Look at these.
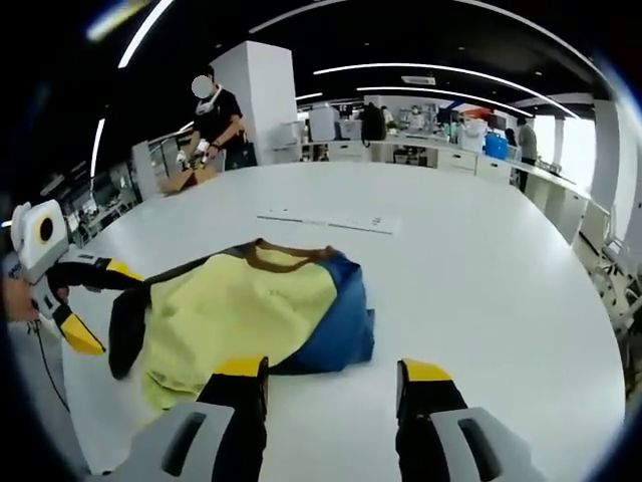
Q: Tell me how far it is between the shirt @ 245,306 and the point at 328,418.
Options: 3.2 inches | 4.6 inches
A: 4.6 inches
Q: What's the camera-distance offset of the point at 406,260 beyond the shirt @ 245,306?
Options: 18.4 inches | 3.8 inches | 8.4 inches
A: 3.8 inches
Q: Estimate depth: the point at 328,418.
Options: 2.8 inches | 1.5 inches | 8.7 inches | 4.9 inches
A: 4.9 inches
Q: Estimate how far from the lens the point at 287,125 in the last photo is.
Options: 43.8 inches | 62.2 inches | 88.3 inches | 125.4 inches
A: 88.3 inches
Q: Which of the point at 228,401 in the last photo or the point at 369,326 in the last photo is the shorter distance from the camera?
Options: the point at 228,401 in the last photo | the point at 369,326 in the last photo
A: the point at 228,401 in the last photo
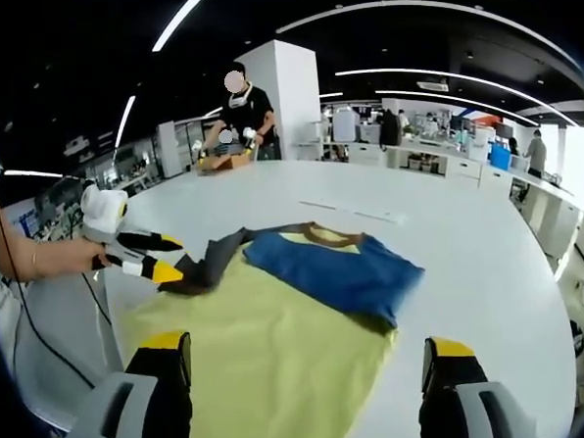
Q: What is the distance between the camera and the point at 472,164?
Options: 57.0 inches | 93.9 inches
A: 57.0 inches
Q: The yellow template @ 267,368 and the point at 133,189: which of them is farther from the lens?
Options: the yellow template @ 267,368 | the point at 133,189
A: the point at 133,189
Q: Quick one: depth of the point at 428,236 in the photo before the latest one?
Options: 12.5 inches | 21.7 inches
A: 12.5 inches
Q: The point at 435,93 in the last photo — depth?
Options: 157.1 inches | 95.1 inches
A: 157.1 inches
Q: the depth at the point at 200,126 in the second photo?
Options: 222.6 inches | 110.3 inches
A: 222.6 inches
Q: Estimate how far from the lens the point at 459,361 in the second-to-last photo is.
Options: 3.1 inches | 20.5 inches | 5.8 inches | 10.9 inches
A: 5.8 inches
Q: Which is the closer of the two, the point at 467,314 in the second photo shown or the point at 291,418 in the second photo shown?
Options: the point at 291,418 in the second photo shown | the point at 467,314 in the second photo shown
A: the point at 291,418 in the second photo shown
